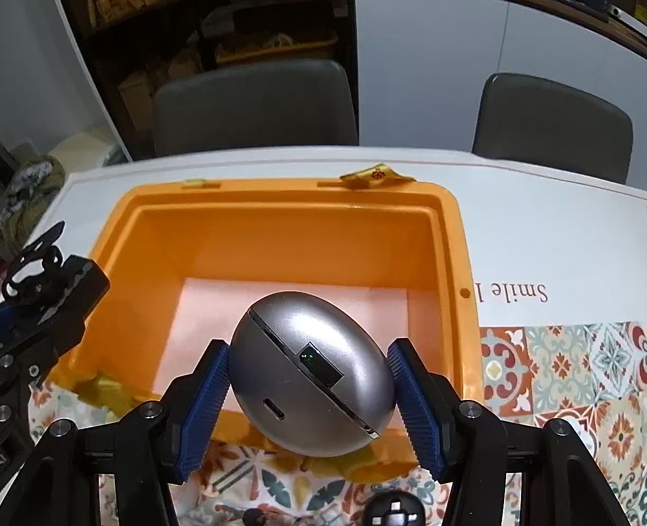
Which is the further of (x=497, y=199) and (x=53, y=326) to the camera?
(x=497, y=199)

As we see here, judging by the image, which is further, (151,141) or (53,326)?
(151,141)

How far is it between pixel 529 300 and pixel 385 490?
26.2cm

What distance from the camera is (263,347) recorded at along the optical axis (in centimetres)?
9.9

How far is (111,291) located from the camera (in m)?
0.234

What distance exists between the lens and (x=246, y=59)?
0.808 meters

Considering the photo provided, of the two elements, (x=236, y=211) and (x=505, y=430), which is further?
(x=236, y=211)

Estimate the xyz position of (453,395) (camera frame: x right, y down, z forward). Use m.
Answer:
(0.037, 0.037, 0.083)

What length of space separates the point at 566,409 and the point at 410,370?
310 mm

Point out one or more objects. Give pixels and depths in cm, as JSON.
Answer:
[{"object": "white table", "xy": [558, 211], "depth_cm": 40.4}, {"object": "black round reel", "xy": [393, 518], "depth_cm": 20.1}, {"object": "silver egg-shaped case", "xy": [309, 375], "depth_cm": 9.4}]

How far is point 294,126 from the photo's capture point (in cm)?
53.2

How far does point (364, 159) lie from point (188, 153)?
33.0cm

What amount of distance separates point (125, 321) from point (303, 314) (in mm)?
231

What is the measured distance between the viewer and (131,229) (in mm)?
258

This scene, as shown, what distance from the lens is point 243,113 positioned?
0.518 metres

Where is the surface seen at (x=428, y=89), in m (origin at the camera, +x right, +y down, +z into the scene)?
(0.283, -0.458, 0.750)

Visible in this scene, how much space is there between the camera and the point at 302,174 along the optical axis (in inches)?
18.53

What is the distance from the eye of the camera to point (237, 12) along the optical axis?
0.904 meters
